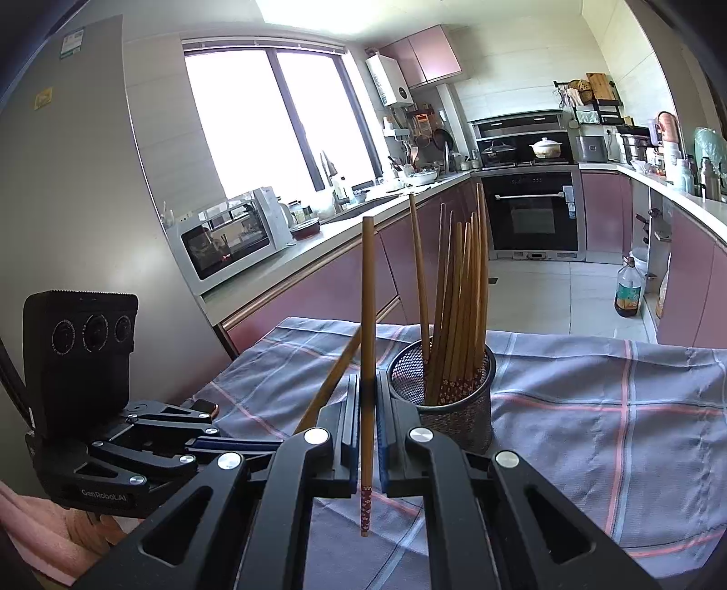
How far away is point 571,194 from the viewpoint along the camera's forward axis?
1.511 metres

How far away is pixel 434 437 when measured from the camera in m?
0.079

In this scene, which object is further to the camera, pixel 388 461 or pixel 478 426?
pixel 478 426

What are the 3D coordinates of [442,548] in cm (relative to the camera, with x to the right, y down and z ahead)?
(1.6, 4.9, 4.1)

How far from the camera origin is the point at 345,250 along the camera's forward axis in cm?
97.6

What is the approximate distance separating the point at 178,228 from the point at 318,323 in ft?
1.893

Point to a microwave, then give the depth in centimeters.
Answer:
(227,236), 81.8 centimeters

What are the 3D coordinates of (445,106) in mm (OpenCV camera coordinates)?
(780, -2013, 2070)

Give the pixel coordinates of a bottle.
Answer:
(629, 290)

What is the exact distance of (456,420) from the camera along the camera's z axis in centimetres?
18.8

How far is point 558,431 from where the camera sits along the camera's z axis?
204 mm

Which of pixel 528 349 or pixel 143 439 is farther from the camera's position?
pixel 528 349

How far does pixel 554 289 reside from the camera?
1598 mm

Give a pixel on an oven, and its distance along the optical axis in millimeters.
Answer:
(532, 213), 1825 millimeters

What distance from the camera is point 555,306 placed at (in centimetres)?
145.4

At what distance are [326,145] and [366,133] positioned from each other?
1.675 feet

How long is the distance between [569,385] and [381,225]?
101.5 cm

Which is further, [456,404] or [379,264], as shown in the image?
[379,264]

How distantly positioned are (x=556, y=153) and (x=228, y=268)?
2361mm

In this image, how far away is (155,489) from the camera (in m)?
0.072
